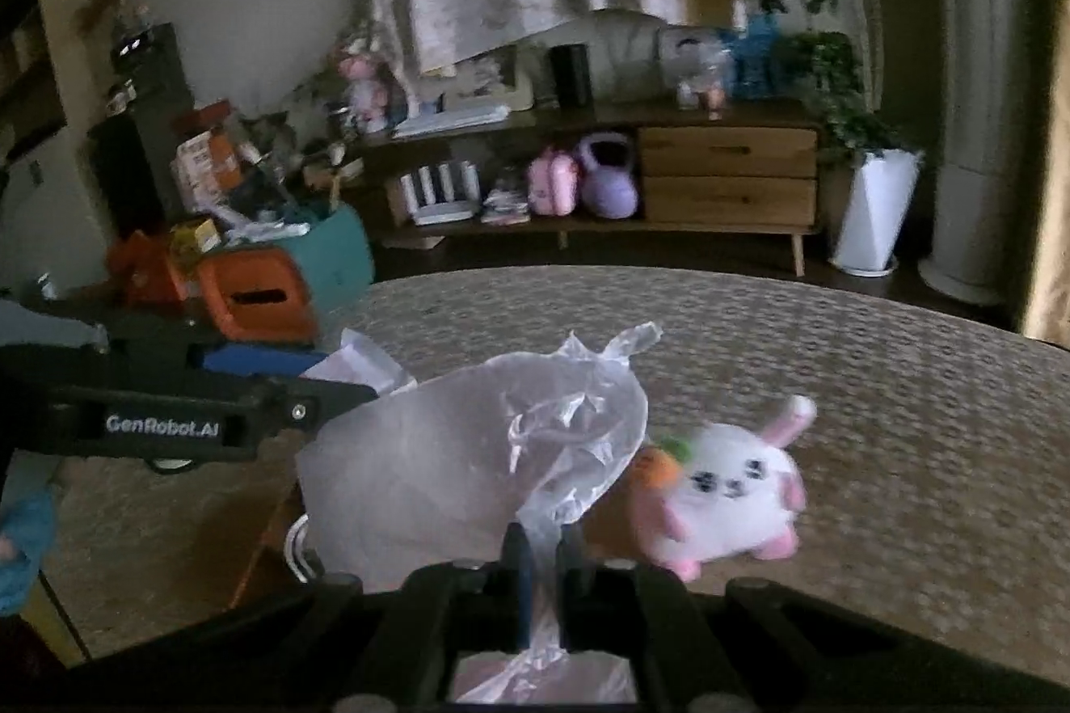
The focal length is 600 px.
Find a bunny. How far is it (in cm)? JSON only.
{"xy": [730, 496], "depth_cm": 33.4}
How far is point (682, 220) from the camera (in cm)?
164.8
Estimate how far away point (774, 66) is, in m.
1.547
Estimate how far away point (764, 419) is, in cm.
48.7
